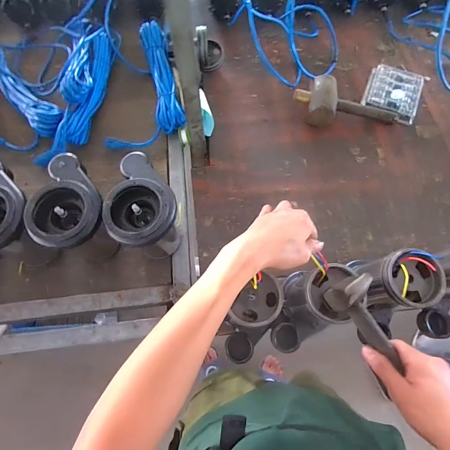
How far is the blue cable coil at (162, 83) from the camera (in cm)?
78.4
